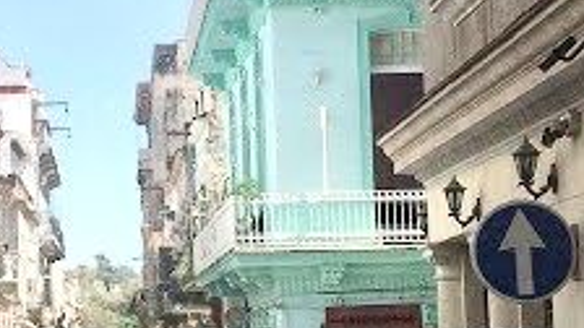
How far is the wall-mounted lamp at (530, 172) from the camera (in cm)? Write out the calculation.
Edges: (516, 147), (556, 191)
True span: about 32.8 cm
Span in the image = sqrt((556 - 516)^2 + (191 - 147)^2) = 59 px
Focal length: about 1800 px
Depth = focal length * true span / span in the image = 1800 * 32.8 / 59 = 1000.7 cm
